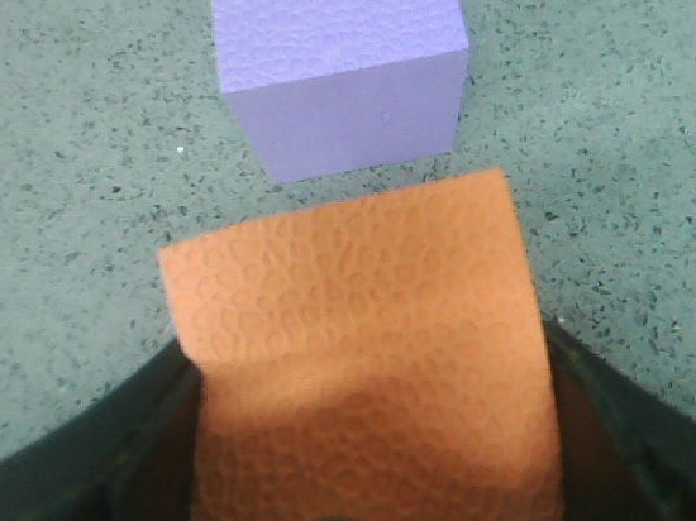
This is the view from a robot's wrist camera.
Of the point at (327,56) and the point at (219,486), the camera is farther from the point at (327,56).
The range from the camera to the point at (48,209) is 21.0 cm.
In camera coordinates, the point at (491,463) has a depth of 9.5 cm.
